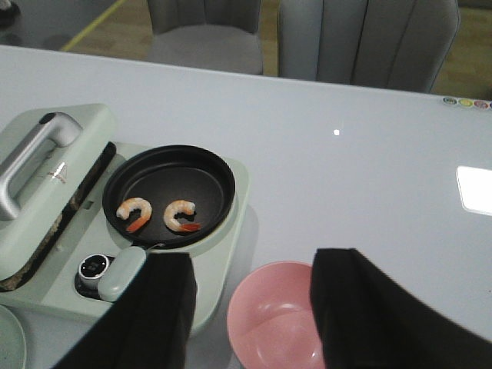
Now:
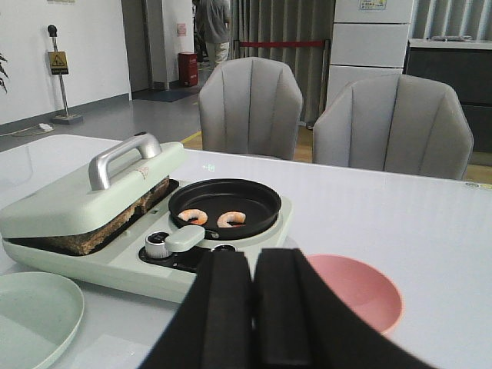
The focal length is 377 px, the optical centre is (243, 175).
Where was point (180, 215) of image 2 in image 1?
[118, 212]
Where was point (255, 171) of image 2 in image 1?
[209, 96]
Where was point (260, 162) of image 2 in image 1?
[214, 79]
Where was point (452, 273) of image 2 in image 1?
[415, 241]
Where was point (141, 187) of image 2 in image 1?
[61, 197]
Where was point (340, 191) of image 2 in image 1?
[305, 121]
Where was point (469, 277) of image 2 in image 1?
[432, 246]
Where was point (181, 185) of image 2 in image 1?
[117, 155]
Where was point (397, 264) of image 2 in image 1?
[360, 232]
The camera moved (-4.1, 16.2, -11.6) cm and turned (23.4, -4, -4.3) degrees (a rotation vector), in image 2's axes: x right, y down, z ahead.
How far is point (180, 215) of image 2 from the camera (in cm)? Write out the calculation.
Match in image 1: (118, 212)
Lens distortion: small
Corrected for the turn = (118, 212) rotated by (-23.4, 4, 4.3) degrees = (124, 371)
Shift in y = 371 - 215 = 156 px
Pixels from centre = 371 - 175 = 196 px
Depth = (focal length × move down - pixels from centre × move ahead) / shift = (377 × 16.2 - 196 × (-11.6)) / 156 = (6107.4 - (-2273.6)) / 156 = 8381 / 156 = 53.7 cm
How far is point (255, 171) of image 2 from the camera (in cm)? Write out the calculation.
Match in image 1: (209, 96)
Lens distortion: small
Corrected for the turn = (209, 96) rotated by (-23.4, 4, 4.3) degrees = (236, 251)
Shift in y = 251 - 171 = 80 px
Pixels from centre = 251 - 175 = 76 px
Depth = (focal length × move down - pixels from centre × move ahead) / shift = (377 × 16.2 - 76 × (-11.6)) / 80 = (6107.4 - (-881.6)) / 80 = 6989 / 80 = 87.4 cm
